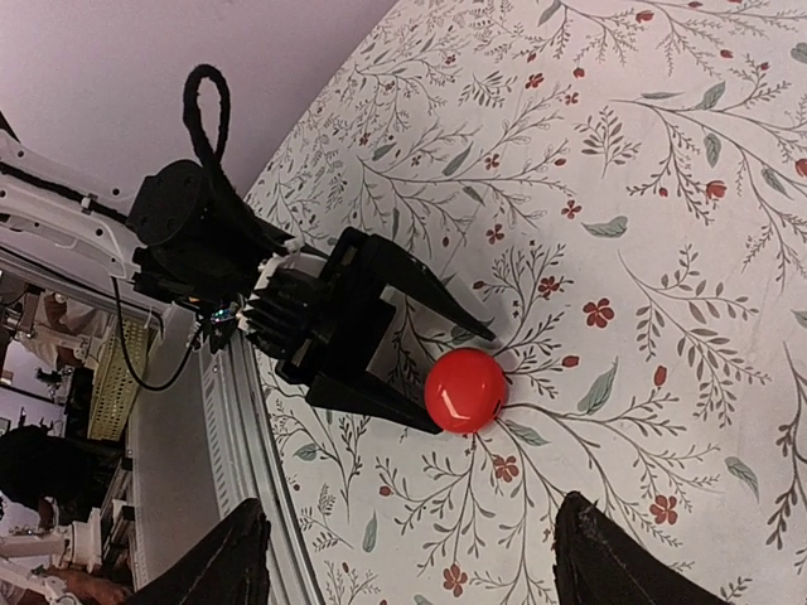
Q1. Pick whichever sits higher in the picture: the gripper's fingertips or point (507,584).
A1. the gripper's fingertips

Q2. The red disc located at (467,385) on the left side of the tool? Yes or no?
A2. no

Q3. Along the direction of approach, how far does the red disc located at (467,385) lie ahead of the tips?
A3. 4.8 inches

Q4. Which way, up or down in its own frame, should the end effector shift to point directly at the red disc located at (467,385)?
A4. down

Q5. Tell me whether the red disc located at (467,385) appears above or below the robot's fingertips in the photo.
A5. above

